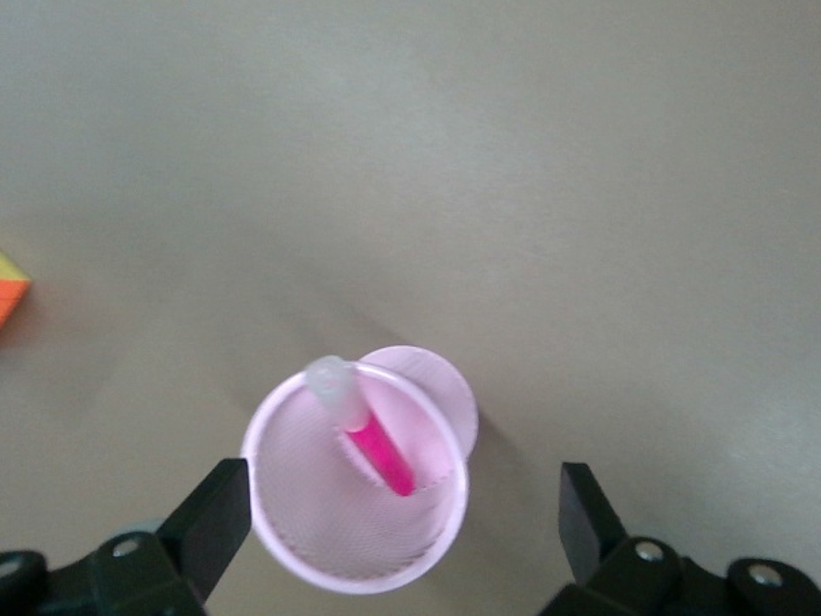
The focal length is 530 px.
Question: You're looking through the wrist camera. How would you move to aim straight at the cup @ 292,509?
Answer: left 53 mm; down 36 mm

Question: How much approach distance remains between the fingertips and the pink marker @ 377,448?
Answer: ~67 mm

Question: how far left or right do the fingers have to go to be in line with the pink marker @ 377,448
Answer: left 17 mm

